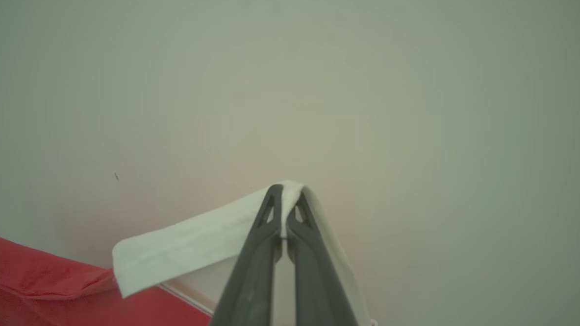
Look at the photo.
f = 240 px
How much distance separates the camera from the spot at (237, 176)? 0.230 m
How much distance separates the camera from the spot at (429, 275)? 0.215 m
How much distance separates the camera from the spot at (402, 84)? 0.176 m
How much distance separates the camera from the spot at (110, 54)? 0.260 m
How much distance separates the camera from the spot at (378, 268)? 0.226 m
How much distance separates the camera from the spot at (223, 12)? 0.213 m
